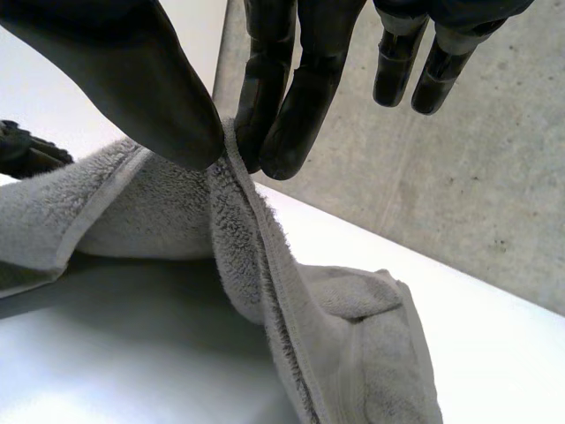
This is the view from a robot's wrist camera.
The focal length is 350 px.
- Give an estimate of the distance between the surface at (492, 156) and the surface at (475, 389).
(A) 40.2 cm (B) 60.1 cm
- A
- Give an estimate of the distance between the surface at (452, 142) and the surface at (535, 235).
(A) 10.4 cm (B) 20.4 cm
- B
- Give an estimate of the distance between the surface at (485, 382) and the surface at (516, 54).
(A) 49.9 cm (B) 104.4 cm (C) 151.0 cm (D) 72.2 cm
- A
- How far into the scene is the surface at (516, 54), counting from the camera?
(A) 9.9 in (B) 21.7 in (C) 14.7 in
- B
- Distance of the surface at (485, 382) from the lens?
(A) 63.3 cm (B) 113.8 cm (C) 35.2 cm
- C
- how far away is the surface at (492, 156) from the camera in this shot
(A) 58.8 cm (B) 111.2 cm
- A
